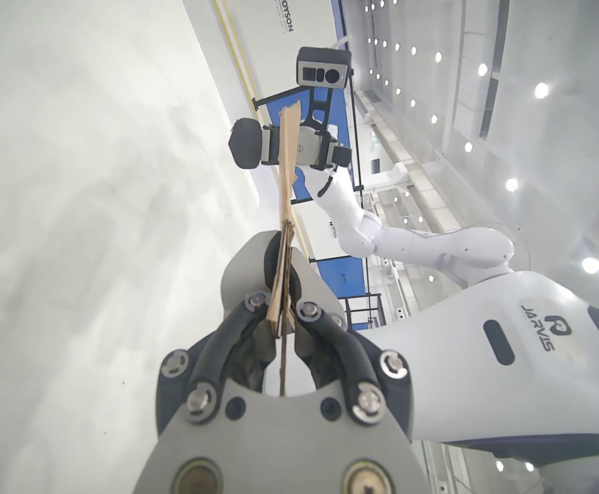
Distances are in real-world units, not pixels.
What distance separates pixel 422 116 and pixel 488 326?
21.079ft

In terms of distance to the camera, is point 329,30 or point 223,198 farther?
point 329,30

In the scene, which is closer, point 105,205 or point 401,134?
point 105,205

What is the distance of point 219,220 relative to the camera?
46.0 cm

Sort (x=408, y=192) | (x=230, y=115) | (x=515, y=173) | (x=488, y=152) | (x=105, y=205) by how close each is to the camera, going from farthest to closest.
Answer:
(x=408, y=192), (x=488, y=152), (x=515, y=173), (x=230, y=115), (x=105, y=205)

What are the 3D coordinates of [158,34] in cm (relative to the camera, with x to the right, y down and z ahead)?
(-20.5, -34.8, 33.0)

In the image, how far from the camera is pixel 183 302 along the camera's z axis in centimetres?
32.5

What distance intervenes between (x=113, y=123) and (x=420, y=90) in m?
6.62

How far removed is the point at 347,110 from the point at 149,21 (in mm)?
3044

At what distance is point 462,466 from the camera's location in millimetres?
4015

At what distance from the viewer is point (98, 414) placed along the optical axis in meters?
0.19

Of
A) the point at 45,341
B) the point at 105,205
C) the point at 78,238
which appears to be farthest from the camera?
the point at 105,205

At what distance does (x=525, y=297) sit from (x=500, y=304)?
3.5 centimetres

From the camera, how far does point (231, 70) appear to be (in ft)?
7.24

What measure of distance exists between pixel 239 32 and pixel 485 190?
495.9cm

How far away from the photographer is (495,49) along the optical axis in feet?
10.34

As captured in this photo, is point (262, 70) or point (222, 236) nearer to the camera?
point (222, 236)

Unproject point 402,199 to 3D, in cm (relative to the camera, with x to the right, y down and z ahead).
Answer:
(307.7, -137.8, 587.1)

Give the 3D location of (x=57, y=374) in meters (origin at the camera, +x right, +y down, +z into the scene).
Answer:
(-0.186, 0.100, 0.166)

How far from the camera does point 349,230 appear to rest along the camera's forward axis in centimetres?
54.4

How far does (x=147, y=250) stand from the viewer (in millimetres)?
277

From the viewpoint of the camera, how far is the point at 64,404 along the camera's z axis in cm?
16.5

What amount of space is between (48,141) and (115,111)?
0.10 meters
